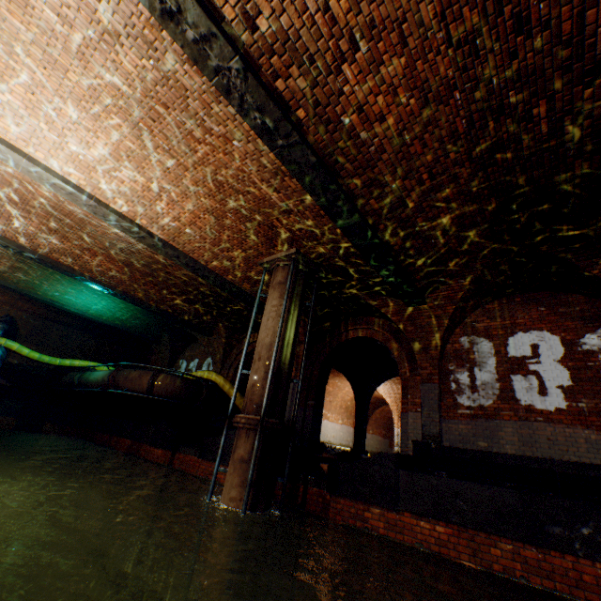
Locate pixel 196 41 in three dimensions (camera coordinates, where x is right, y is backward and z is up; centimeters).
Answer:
(-128, -370, 319)

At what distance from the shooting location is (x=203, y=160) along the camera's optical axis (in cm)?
587

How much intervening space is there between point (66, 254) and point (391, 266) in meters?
10.3

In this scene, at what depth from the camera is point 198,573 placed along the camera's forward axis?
798cm

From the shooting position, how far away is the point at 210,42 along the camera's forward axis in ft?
12.1

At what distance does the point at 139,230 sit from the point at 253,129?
4517 millimetres

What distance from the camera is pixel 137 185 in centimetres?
665

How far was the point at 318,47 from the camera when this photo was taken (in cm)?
383

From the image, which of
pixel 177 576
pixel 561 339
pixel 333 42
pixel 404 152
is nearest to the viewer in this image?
pixel 333 42

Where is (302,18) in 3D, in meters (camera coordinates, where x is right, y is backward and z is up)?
(0.03, -3.60, 3.38)

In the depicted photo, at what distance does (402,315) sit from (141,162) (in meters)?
7.78

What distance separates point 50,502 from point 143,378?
9.96 meters

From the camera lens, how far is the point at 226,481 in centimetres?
634

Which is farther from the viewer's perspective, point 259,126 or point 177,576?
point 177,576

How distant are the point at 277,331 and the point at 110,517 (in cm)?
1076

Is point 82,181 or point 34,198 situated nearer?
point 82,181

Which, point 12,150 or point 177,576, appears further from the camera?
point 177,576

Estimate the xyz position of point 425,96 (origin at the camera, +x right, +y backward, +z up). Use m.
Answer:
(1.78, -4.27, 2.90)

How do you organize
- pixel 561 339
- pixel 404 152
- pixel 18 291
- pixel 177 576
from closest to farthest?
pixel 404 152, pixel 561 339, pixel 177 576, pixel 18 291

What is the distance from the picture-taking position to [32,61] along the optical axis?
4.70 m

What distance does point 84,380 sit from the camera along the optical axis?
13977 mm

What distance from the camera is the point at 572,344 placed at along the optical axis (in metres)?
7.12

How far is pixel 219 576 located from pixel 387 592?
3.05m
